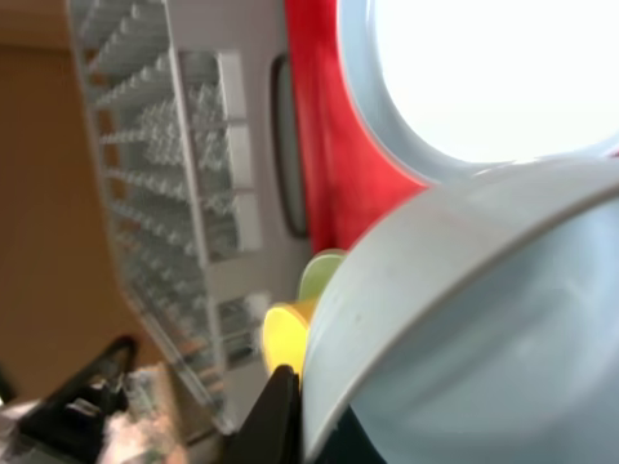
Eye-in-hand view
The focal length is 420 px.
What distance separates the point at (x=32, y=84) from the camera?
0.781 meters
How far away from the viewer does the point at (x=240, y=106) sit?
0.310 meters
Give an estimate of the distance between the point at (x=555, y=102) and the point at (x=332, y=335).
0.156 meters
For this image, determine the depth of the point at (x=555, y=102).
0.176 meters
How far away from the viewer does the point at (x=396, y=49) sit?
0.238 meters
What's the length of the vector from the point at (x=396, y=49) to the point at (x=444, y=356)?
0.175 meters
